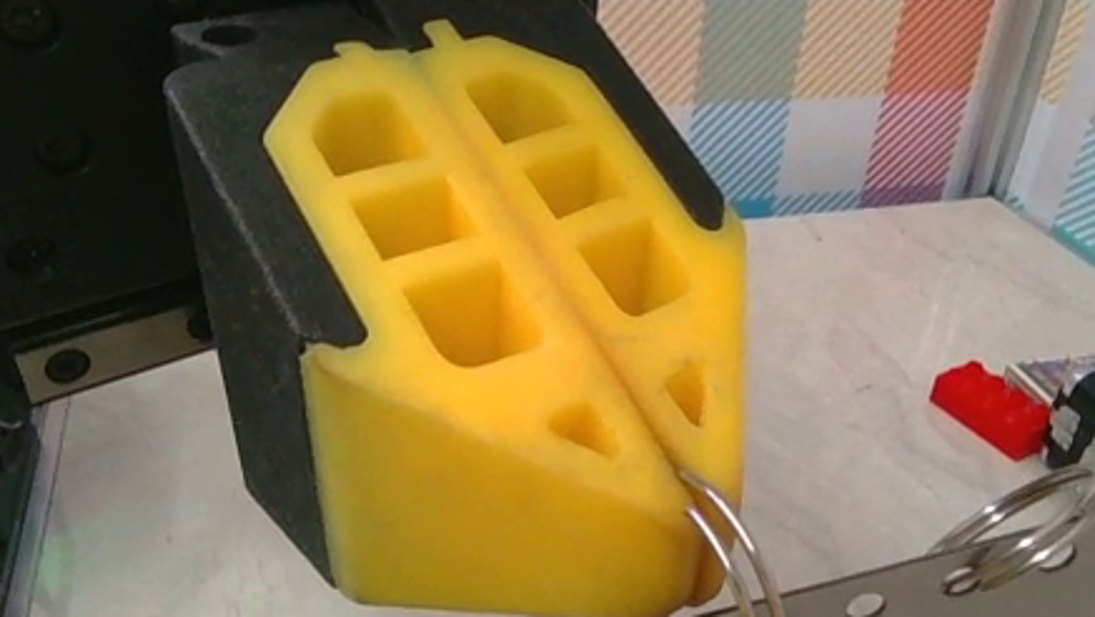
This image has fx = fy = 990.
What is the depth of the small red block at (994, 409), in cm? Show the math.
True span ≈ 6.4 cm
Edge pixels: (941, 376), (1043, 440)
Span in pixels = √((1043 − 941)² + (440 − 376)²) = 120 px
Depth = focal length × true span ÷ span in pixels = 990 × 6.4 ÷ 120 = 52.8 cm
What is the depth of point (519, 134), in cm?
11.3
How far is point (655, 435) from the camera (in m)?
0.091
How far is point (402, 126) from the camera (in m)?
0.103
